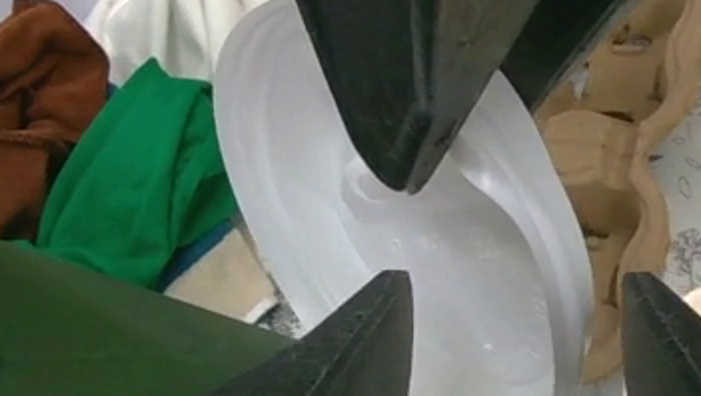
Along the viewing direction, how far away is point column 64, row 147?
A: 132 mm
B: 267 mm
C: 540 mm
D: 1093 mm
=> C: 540 mm
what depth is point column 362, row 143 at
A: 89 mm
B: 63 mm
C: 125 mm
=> C: 125 mm
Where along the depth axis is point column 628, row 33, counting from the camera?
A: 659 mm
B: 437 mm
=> B: 437 mm
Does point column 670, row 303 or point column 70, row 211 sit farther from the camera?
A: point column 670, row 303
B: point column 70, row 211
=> B: point column 70, row 211
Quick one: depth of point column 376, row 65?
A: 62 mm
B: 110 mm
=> B: 110 mm
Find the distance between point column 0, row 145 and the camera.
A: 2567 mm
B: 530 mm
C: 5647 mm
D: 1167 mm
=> B: 530 mm
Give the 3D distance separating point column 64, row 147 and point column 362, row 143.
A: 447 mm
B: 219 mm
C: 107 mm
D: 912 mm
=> A: 447 mm
